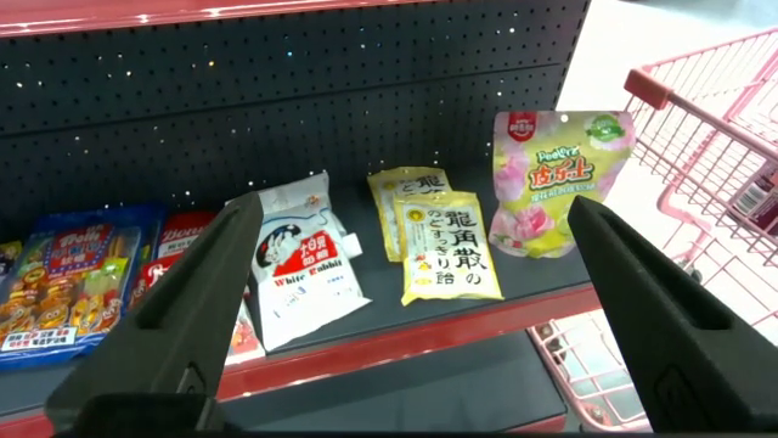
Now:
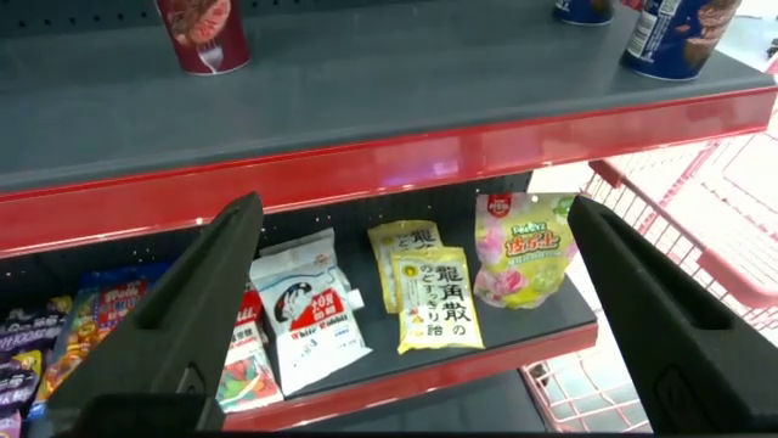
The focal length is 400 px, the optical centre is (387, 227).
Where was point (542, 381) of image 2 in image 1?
[560, 358]
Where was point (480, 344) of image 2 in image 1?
[499, 295]
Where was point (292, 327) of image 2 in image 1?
[276, 273]
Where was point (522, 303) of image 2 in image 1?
[546, 251]
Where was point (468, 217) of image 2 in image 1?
[479, 163]
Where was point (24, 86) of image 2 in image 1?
out of view
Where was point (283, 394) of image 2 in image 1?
[265, 350]
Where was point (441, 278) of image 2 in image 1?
[452, 223]
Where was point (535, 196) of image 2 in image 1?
[565, 115]
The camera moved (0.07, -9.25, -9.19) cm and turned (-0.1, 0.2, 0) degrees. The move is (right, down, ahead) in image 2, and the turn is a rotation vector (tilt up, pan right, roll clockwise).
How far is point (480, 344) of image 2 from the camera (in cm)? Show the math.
In image 1: (499, 295)
Lens distortion: small
Corrected for the turn = (499, 295) rotated by (0.1, -0.2, 0) degrees = (497, 294)
Disparity in y = 294 - 344 = -50 px
Pixels from centre = 294 - 227 = 67 px
Depth = (focal length * move down - pixels from centre * move ahead) / disparity = (400 * (-9.25) - 67 * (-9.19)) / (-50) = (-3700 - (-615.73)) / (-50) = -3084.27 / (-50) = 61.7 cm
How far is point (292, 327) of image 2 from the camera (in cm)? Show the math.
In image 1: (276, 273)
Lens distortion: small
Corrected for the turn = (276, 273) rotated by (0.1, -0.2, 0) degrees = (275, 272)
Disparity in y = 272 - 327 = -55 px
Pixels from centre = 272 - 227 = 45 px
Depth = (focal length * move down - pixels from centre * move ahead) / disparity = (400 * (-9.25) - 45 * (-9.19)) / (-55) = (-3700 - (-413.55)) / (-55) = -3286.45 / (-55) = 59.8 cm
